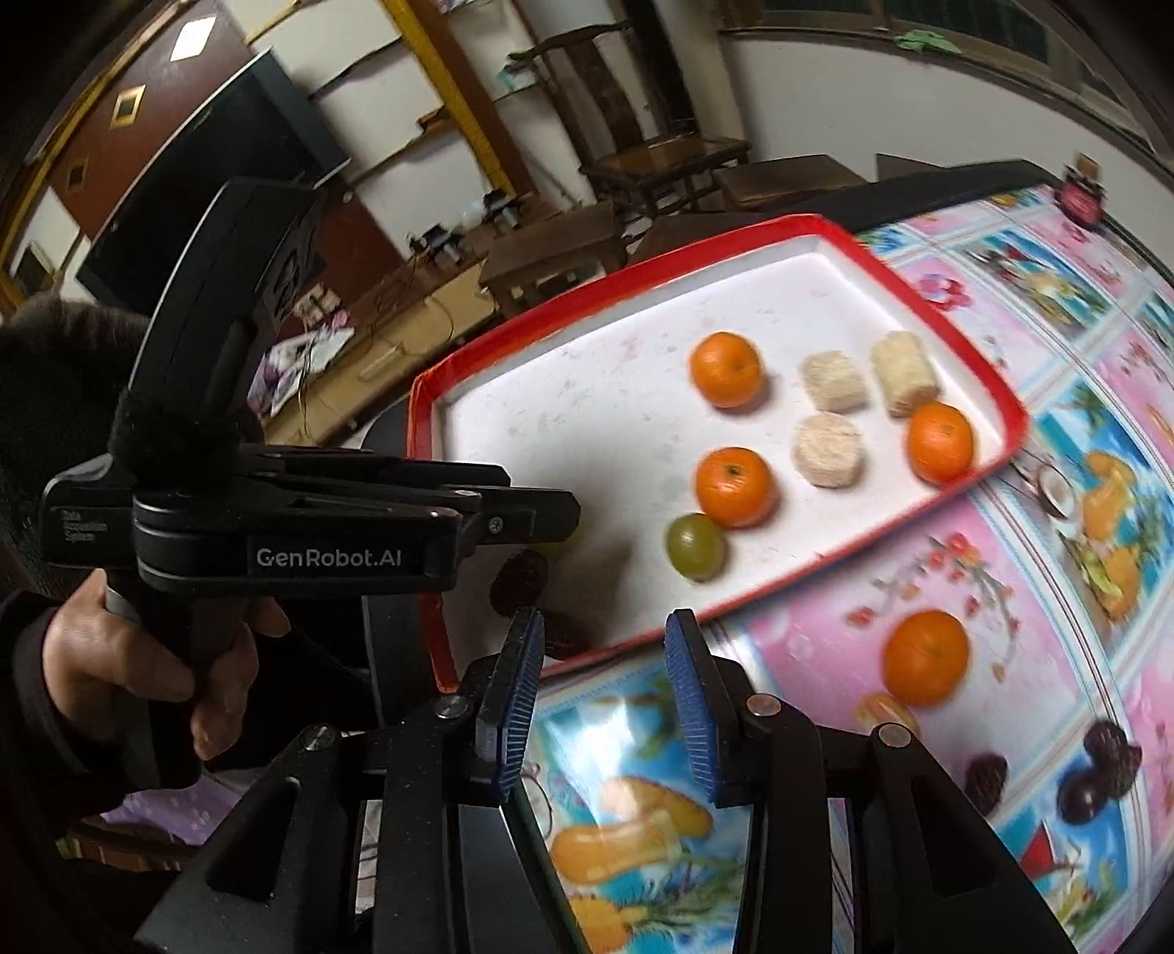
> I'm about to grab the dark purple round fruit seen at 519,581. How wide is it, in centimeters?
~2.2 centimeters.
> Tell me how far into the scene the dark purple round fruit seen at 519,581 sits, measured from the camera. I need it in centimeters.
~19.4 centimeters.
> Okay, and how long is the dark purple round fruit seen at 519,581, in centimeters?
~3.3 centimeters.
